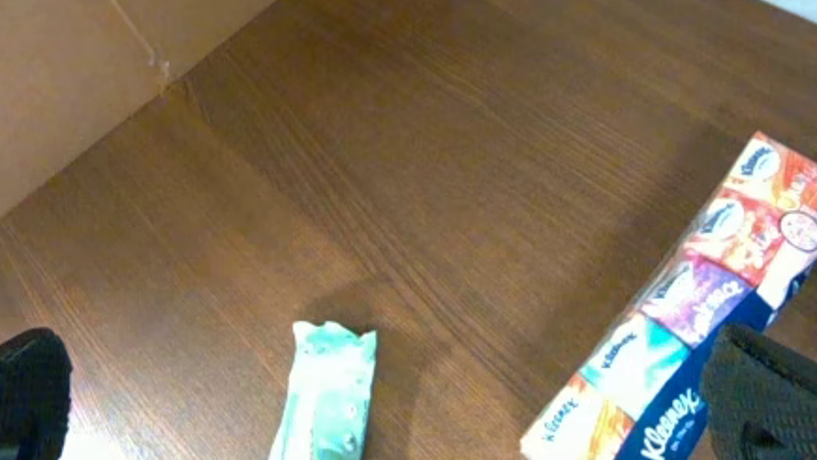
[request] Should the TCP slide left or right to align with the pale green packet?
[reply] Left
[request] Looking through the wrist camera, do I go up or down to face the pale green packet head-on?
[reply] Down
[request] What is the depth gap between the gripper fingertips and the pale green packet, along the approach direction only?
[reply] 194 millimetres
